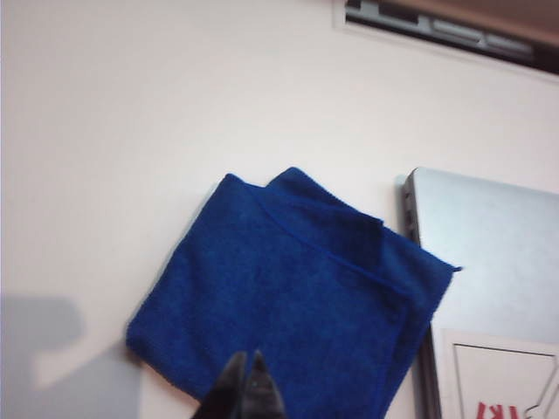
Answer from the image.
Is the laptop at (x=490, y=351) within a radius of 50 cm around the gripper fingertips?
Yes.
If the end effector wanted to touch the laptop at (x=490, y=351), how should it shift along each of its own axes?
Right: 14.2 cm, down: 12.9 cm and forward: 12.1 cm.
